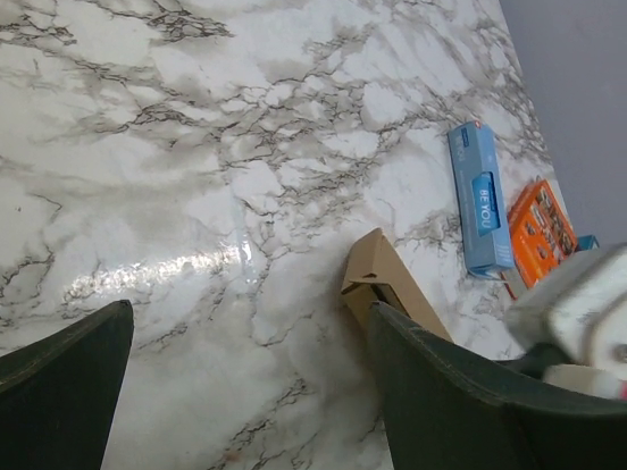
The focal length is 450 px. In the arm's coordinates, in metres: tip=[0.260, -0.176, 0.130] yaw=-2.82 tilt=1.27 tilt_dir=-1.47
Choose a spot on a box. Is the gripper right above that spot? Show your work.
Box: pixel (486, 240)
Where the gripper would land: (130, 347)
Offset right in the image: about 0.336 m
Offset up in the image: about 0.126 m
Image right, in the arm's axes = (cos(yaw), sin(yaw)) = (cos(-2.82), sin(-2.82)) = (-0.949, -0.316)
Image up, in the arm's axes = (-sin(yaw), cos(yaw)) = (0.316, -0.949)
Move = offset right * image right + offset up * image up = 0.336 * (-0.949, -0.316) + 0.126 * (0.316, -0.949) = (-0.279, -0.226) m
Target = tip + move = (0.260, -0.176) + (-0.279, -0.226) = (-0.019, -0.402) m
Length of the move = sqrt((-0.279)^2 + (-0.226)^2) = 0.359 m
Lined up (within 0.02 m)? 0.359 >= 0.02, so no
